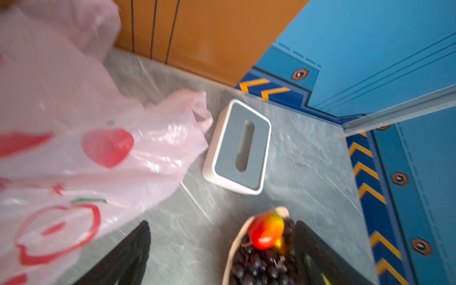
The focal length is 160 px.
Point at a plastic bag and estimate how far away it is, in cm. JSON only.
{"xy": [97, 154], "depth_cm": 18.5}
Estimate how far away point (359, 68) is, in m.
0.433
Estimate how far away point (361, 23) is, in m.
0.324
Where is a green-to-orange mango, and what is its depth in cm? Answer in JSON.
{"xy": [266, 227], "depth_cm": 29.6}
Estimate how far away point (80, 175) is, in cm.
17.2
